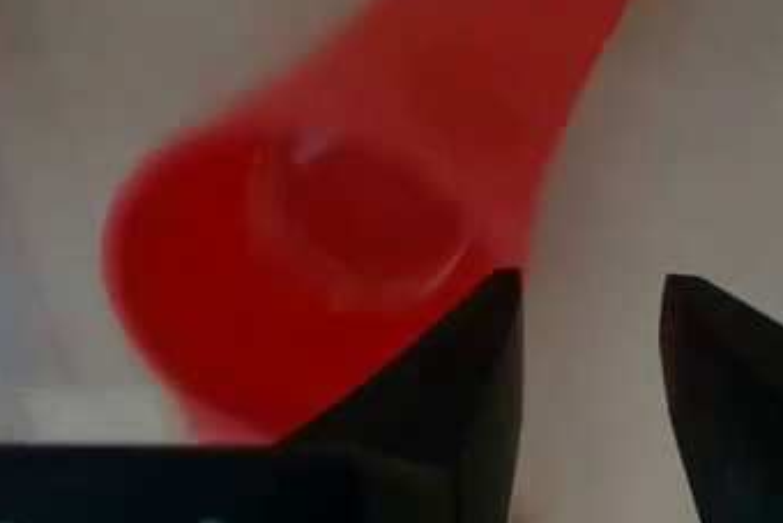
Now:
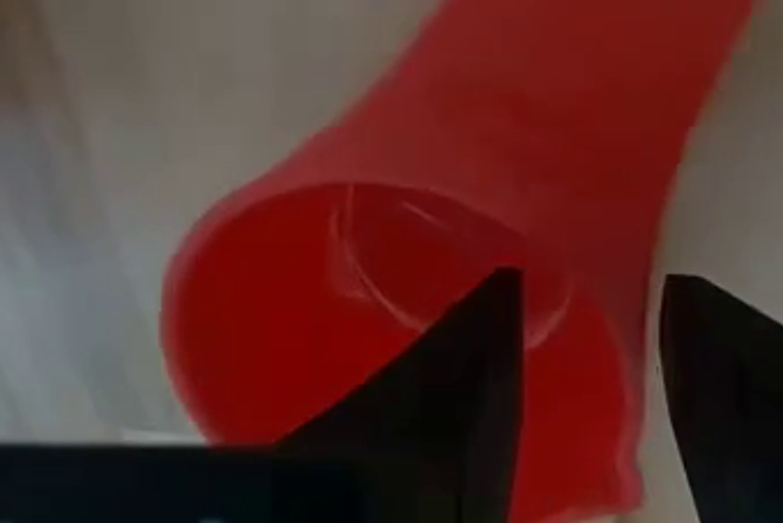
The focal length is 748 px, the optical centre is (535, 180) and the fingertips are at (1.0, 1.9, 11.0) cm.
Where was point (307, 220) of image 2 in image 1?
[233, 171]
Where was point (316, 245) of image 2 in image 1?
[240, 198]
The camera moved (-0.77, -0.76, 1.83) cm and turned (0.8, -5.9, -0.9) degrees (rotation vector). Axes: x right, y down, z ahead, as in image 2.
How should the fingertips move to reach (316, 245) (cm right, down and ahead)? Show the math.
Same point in image 1: (240, 198)
Lens distortion: small
Corrected for the turn = (240, 198) rotated by (-0.8, 5.9, 0.9) degrees = (325, 204)
Shift in y = 204 - 245 = -41 px
Pixels from centre = 204 - 180 = 24 px
Depth = (focal length × move down - pixels from centre × move ahead) / shift = (748 × (-0.76) - 24 × 1.83) / (-41) = (-568.48 - 43.92) / (-41) = -612.4 / (-41) = 14.9 cm
Right of the camera = (x - centre x) × depth / focal length = (316 - 535) × 14.9 / 748 = -4.4 cm
Down from the camera = (y - centre y) × depth / focal length = (245 - 180) × 14.9 / 748 = 1.3 cm
From the fingertips = (right, down, depth) - fingertips = (-4.4, 1.3, 14.9) - (1.0, 1.9, 11.0) = (-5.4, -0.6, 3.9) cm
Between the fingers? no
